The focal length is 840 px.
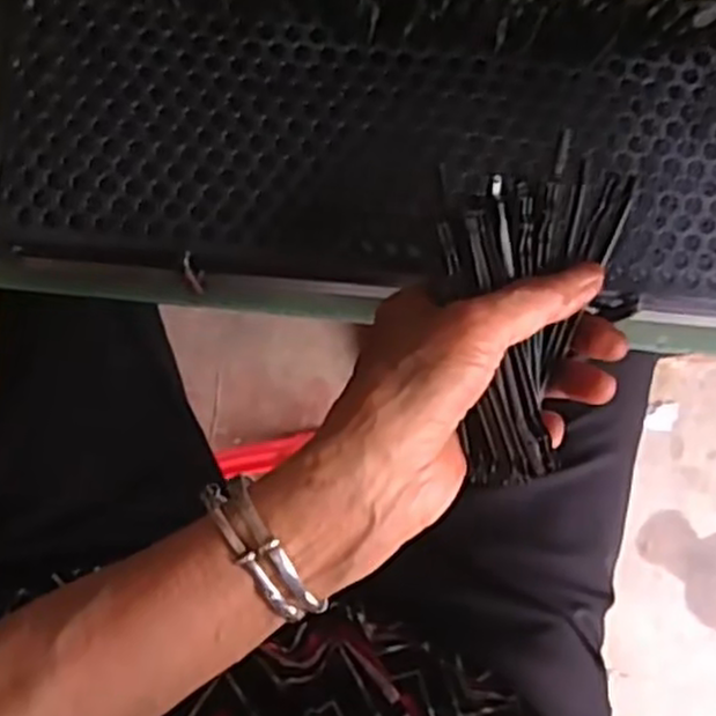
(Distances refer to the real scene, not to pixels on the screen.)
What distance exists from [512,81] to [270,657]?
0.30 m

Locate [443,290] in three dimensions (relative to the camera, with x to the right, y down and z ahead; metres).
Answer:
(0.033, -0.026, 0.329)

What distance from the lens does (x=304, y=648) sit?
0.43 m

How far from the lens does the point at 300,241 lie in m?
0.38

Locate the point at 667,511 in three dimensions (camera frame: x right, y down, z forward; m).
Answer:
(0.394, 0.197, 1.110)

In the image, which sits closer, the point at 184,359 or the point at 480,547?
the point at 480,547

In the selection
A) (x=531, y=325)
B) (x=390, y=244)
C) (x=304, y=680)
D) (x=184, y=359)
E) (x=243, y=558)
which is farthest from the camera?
(x=184, y=359)

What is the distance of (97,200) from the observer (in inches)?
14.93

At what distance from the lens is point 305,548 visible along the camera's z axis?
0.958 ft

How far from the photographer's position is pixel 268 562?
0.946 ft

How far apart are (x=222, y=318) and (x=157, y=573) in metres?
0.80

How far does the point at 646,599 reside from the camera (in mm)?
1108

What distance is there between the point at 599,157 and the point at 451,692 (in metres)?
0.28

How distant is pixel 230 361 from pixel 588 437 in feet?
2.06

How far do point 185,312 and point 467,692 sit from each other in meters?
0.70

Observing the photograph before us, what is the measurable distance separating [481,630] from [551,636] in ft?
0.13

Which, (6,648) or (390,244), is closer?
(6,648)

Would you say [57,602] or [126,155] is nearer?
[57,602]

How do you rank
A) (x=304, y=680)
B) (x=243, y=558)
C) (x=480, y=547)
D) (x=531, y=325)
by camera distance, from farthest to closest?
(x=480, y=547), (x=304, y=680), (x=531, y=325), (x=243, y=558)

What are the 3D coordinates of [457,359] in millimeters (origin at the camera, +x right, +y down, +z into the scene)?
(35, 0, 301)

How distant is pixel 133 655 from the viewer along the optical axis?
0.29 m

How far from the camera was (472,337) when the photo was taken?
305mm

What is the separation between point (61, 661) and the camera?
28.6cm
